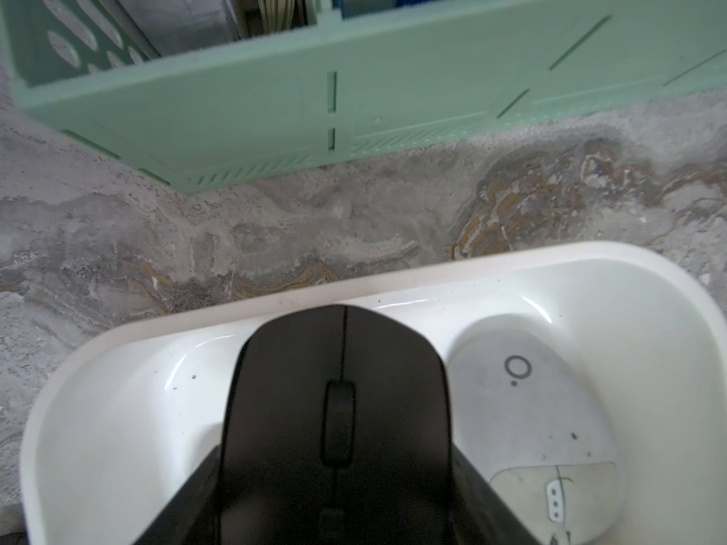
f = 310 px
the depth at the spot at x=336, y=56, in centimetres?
approximately 8.0 centimetres
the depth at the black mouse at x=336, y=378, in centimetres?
approximately 7.2 centimetres
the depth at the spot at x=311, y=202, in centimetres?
approximately 16.0 centimetres
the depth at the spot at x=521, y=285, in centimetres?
approximately 16.3 centimetres
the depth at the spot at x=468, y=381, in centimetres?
approximately 15.5 centimetres
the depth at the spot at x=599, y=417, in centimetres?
approximately 14.8 centimetres
